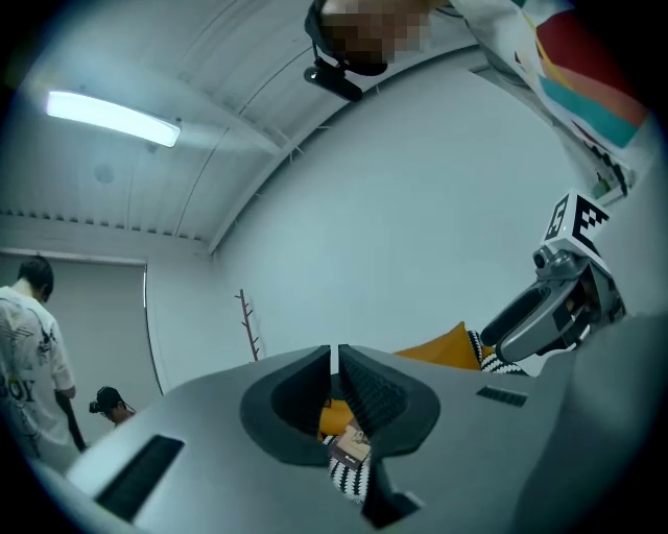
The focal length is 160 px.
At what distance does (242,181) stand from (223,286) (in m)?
1.530

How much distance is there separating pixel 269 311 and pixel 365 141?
6.220ft

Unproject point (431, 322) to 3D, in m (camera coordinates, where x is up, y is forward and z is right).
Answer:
(-0.343, 0.863, 0.604)

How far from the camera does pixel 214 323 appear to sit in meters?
1.841

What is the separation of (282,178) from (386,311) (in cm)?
176.1

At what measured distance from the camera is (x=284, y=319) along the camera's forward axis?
1.439m

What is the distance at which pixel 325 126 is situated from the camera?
4.448 ft

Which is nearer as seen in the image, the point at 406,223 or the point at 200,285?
the point at 406,223

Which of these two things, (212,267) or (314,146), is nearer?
(314,146)

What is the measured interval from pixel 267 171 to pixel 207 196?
888 millimetres

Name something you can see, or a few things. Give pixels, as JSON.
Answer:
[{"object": "book", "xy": [349, 446]}]

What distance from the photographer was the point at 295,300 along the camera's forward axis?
1.388m

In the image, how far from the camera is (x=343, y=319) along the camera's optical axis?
3.779ft

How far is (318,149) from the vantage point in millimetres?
1427

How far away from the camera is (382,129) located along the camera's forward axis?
3.611 feet

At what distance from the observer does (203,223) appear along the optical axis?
1915 millimetres

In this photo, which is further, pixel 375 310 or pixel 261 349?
pixel 261 349

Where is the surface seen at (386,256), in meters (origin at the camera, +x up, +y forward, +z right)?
(0.081, 1.041, 0.355)
